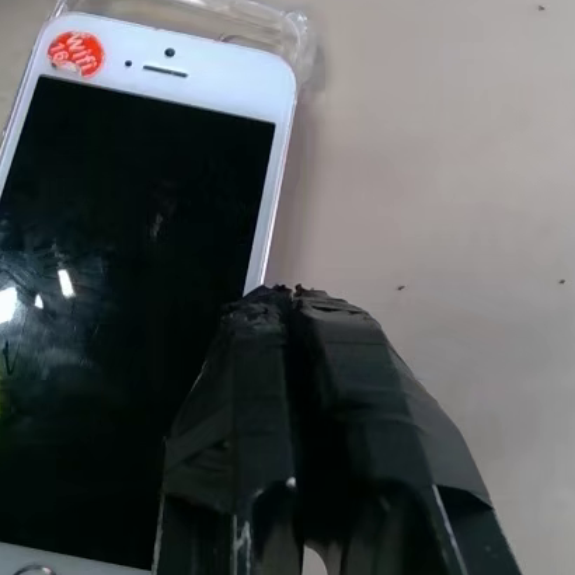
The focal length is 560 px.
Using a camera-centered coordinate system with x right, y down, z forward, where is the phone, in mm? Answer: (-20, -9, 108)
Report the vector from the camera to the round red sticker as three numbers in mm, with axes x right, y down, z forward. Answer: (-32, -45, 115)
